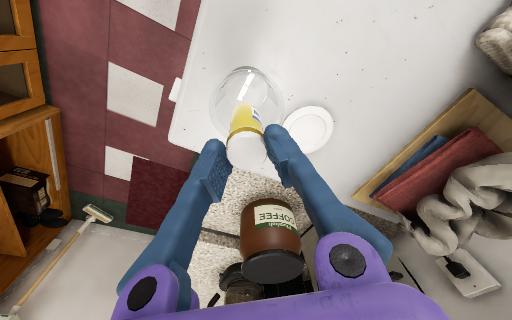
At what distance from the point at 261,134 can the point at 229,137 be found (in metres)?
0.023

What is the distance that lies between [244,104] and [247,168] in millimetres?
70

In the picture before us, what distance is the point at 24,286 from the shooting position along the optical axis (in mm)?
1343

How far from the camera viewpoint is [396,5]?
0.226 meters

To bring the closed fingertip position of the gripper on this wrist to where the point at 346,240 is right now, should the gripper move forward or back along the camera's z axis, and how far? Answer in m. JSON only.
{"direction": "back", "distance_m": 0.080}

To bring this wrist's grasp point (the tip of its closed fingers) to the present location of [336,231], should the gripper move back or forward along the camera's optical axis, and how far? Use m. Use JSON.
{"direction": "back", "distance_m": 0.074}

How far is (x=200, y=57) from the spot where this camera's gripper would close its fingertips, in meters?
0.188

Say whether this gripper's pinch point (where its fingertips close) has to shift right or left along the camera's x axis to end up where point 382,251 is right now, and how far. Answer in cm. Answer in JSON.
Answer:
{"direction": "right", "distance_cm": 4.4}

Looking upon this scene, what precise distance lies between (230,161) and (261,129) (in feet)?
0.128

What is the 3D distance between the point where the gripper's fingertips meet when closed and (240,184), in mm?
328

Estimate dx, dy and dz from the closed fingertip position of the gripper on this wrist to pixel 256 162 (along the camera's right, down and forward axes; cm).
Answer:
(0.7, 1.0, -0.3)

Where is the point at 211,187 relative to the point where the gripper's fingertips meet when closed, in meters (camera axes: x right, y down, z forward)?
(-0.019, 0.024, -0.031)

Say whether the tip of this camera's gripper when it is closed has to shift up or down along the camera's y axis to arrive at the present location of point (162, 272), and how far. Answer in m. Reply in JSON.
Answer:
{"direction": "down", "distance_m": 0.047}

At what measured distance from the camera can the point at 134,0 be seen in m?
0.889

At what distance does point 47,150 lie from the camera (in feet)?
3.996

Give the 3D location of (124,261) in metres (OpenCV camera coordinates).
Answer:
(-1.249, 0.964, 1.719)

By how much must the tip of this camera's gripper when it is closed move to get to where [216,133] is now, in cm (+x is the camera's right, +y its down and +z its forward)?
(-6.2, -3.8, 18.1)

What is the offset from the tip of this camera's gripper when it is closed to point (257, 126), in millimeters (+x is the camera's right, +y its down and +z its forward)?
(8, -18, 8)

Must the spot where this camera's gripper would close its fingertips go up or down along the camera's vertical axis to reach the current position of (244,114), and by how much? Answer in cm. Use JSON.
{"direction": "up", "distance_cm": 3.0}

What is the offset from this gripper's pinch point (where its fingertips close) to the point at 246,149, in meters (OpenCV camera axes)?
(0.000, 0.001, -0.010)
